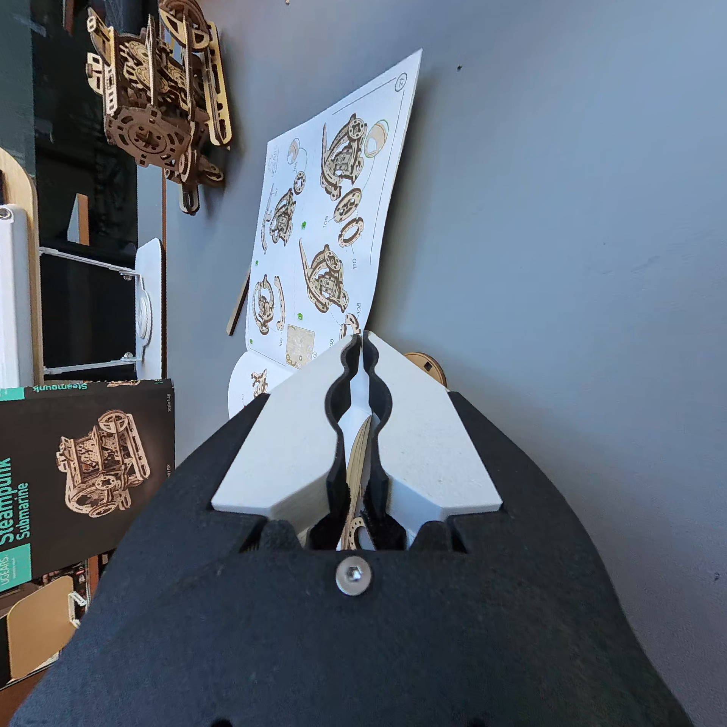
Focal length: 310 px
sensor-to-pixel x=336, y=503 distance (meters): 0.075
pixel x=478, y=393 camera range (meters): 0.116
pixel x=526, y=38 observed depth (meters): 0.101
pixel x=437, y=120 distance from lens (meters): 0.125
